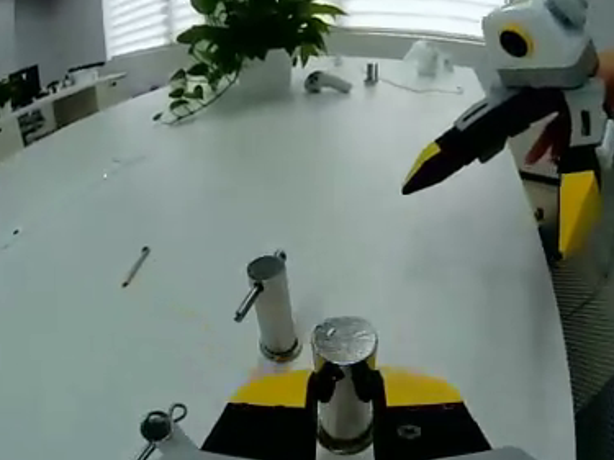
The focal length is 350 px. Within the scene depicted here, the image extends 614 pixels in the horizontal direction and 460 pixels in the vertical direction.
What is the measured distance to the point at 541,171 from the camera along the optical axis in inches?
79.54

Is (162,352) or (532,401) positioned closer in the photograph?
(532,401)

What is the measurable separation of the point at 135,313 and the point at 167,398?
0.08 metres

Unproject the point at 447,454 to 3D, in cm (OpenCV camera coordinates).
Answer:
(2.9, 4.9, 5.9)

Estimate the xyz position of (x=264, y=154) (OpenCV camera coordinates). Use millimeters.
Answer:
(-62, -108, 489)

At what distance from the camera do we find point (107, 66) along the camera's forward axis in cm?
328.3

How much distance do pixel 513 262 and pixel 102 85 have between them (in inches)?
131.36

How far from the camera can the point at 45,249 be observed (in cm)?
30.9

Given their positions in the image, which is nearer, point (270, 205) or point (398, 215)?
point (398, 215)

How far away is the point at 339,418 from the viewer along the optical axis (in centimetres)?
10.5

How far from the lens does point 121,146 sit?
1.937 feet

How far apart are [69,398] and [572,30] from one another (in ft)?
1.33

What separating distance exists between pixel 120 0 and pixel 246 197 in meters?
4.05

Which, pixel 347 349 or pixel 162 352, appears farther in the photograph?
pixel 162 352

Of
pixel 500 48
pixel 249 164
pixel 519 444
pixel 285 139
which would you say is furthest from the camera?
pixel 285 139

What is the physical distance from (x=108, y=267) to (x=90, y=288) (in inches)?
1.20

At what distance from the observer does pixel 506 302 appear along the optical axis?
8.72 inches

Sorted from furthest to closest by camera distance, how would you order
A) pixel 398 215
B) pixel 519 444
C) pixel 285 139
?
pixel 285 139
pixel 398 215
pixel 519 444

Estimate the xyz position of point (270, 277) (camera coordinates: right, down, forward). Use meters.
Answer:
(-0.017, 0.023, 0.166)

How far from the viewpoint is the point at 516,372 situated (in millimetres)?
171

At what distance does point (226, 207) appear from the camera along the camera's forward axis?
1.186 ft

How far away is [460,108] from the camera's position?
72.3 centimetres

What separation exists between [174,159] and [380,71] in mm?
973
